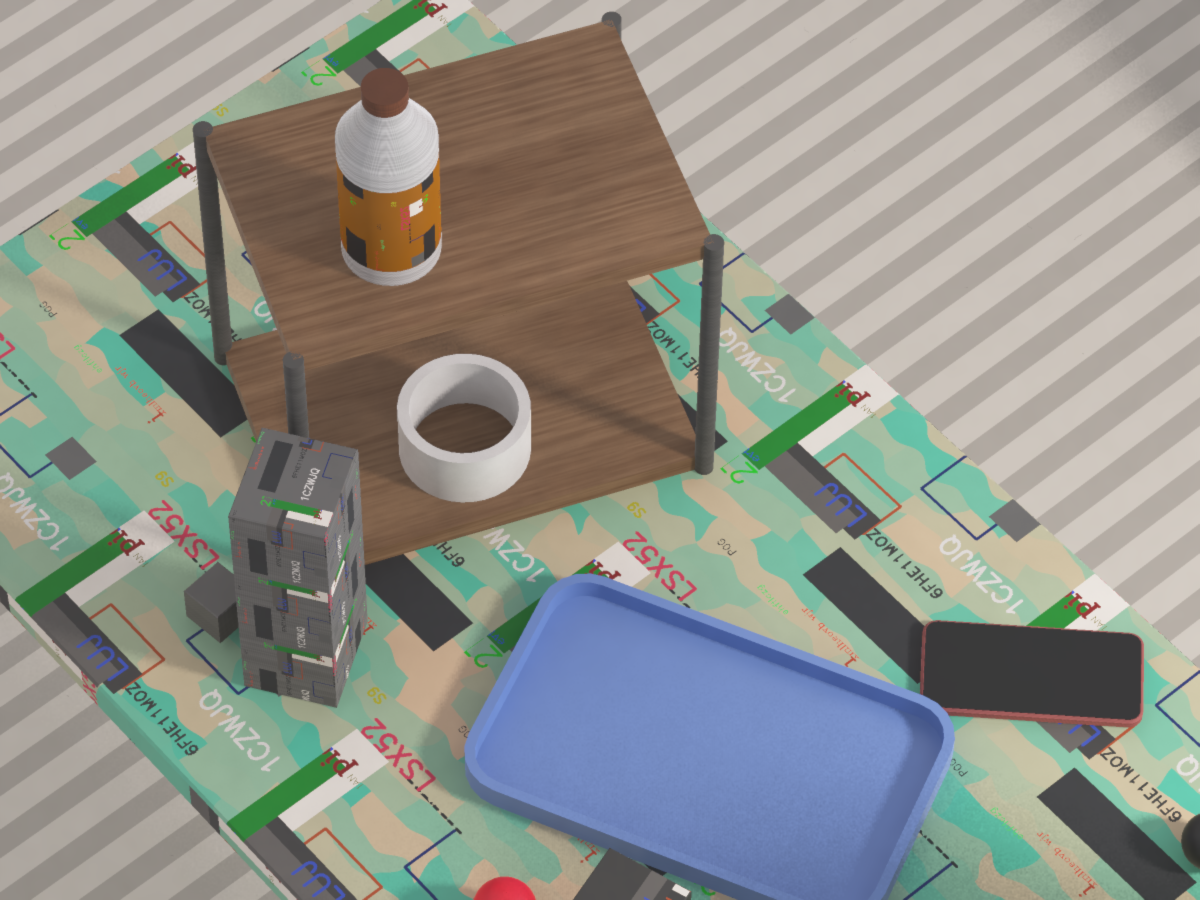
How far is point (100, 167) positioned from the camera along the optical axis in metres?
4.54

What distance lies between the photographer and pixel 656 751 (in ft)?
10.94

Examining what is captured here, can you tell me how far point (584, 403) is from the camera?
137.06 inches

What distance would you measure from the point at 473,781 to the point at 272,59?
1445 mm

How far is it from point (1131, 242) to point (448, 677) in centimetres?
131.7

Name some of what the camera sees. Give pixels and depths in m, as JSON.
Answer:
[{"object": "phone", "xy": [1033, 673], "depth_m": 3.366}, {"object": "box", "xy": [299, 566], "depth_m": 3.220}]

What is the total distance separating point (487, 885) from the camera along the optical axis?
3.23 m

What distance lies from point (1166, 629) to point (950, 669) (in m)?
0.93

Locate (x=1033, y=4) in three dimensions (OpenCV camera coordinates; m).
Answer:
(0.407, -0.419, 4.657)

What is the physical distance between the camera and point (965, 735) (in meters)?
3.35

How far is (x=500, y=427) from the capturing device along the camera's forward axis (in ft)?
11.38

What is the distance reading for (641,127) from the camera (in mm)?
3309

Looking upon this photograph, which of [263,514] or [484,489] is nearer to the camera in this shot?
[263,514]

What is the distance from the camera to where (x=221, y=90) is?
459.0 cm

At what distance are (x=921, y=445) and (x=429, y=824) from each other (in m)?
0.46

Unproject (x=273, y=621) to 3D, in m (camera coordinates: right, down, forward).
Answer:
(-0.216, 0.114, 3.285)

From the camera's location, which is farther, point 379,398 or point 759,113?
point 759,113

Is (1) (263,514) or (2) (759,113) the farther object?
(2) (759,113)
